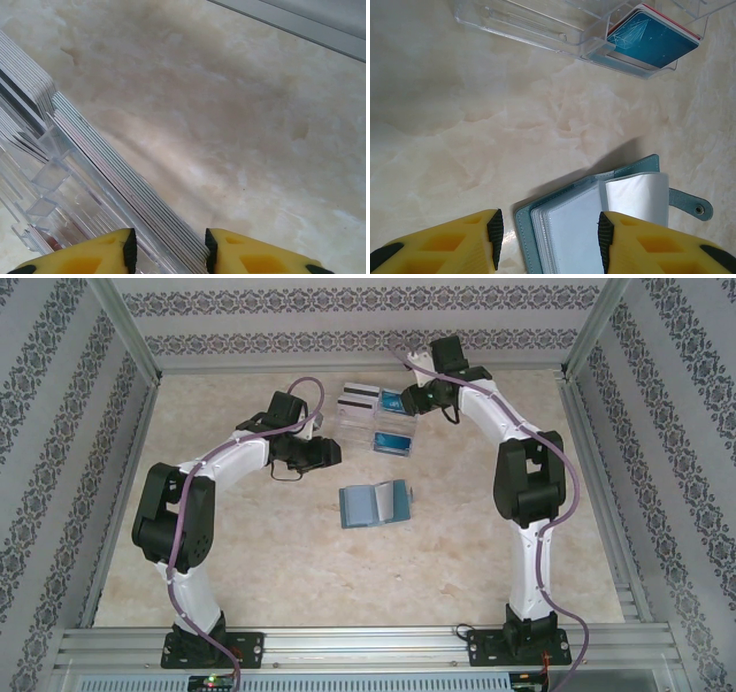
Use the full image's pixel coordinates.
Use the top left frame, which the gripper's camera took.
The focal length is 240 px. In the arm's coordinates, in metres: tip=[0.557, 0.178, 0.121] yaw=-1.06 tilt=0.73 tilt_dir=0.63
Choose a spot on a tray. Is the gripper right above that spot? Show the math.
Tray: pixel (32, 183)
Where the gripper would land: (171, 240)
Gap right in the image ≈ -0.132 m
Gap up in the image ≈ 0.036 m
Image right, in the arm's axes = (cos(yaw), sin(yaw)) = (cos(-1.06), sin(-1.06)) = (0.489, -0.872)
Image up, in the arm's axes = (-sin(yaw), cos(yaw)) = (0.872, 0.489)
Move = gap right * image right + gap up * image up = -0.132 * (0.489, -0.872) + 0.036 * (0.872, 0.489) = (-0.033, 0.133) m
Target = tip + move = (0.557, 0.178) + (-0.033, 0.133) = (0.524, 0.311) m
Length of the move = sqrt((-0.033)^2 + 0.133^2) = 0.137 m
Lined up (within 0.02 m)? 0.137 >= 0.02, so no
